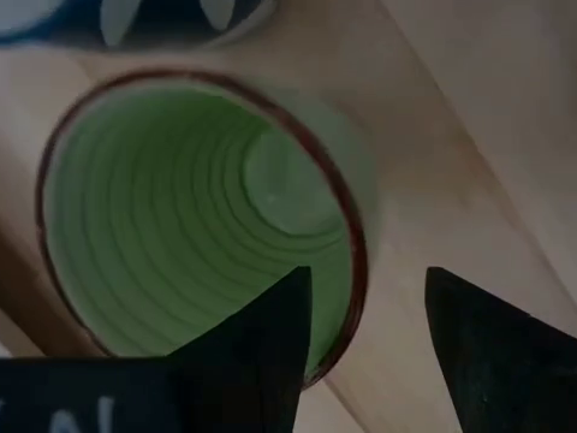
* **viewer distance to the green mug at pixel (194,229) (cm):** 14.9
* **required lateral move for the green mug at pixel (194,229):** left
